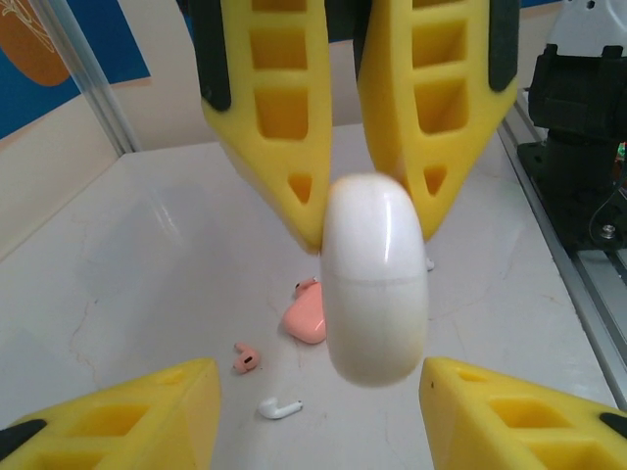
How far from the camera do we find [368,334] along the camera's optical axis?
0.070 meters

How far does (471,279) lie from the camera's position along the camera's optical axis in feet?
1.143

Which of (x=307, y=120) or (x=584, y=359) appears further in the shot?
(x=584, y=359)

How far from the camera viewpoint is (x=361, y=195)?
75 millimetres

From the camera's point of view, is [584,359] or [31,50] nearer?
[584,359]

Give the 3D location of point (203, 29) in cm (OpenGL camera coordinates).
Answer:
(-2.1, 3.9, -7.2)

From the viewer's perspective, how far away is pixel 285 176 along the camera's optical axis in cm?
7.8

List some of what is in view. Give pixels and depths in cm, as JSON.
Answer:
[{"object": "white round disc", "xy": [374, 279], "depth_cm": 6.7}]

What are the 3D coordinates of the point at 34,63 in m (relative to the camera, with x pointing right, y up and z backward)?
(-0.483, 0.296, -0.659)

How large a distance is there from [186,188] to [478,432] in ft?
1.990

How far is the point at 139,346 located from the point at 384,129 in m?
0.361

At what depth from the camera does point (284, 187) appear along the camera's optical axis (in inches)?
3.09

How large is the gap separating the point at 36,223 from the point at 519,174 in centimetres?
74.1

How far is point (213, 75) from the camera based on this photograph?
74 millimetres

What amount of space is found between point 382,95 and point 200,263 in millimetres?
399

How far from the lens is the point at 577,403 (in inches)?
2.59

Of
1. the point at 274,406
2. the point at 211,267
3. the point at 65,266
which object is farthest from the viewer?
the point at 65,266

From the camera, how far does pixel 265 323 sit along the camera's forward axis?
1.177ft
